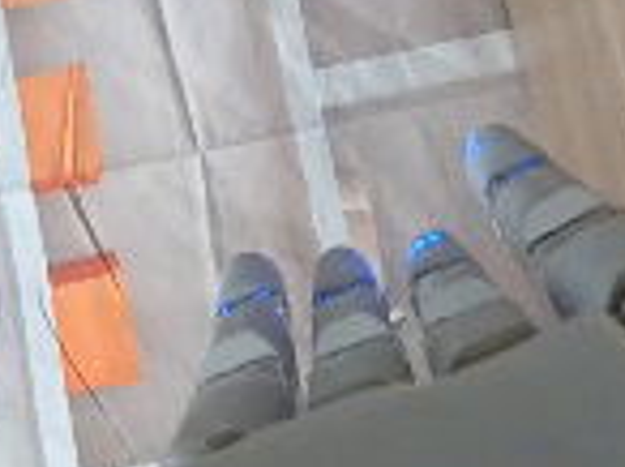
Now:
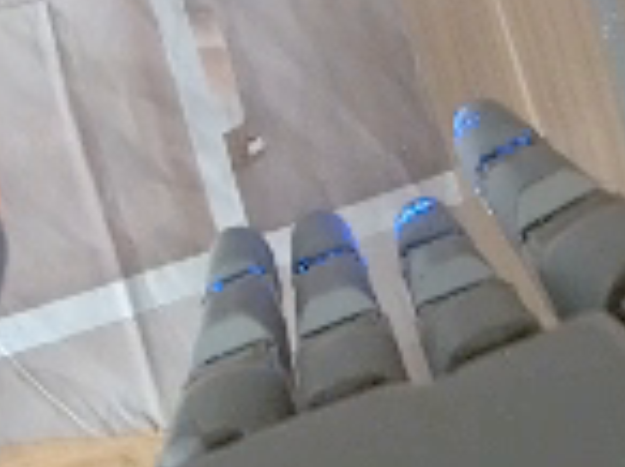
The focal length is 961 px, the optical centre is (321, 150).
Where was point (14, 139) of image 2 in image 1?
[159, 286]
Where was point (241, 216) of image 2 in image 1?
hidden
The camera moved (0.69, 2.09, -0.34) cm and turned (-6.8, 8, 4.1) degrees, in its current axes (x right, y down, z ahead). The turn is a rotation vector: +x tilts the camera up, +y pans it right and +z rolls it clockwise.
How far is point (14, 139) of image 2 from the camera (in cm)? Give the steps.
In image 1: (159, 286)
Lens distortion: small, but non-square pixels can throw off triangulation
Estimated depth ≈ 50.2 cm
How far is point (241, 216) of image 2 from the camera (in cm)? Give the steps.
In image 1: hidden, so can't triangulate
Estimated depth ≈ 51.8 cm
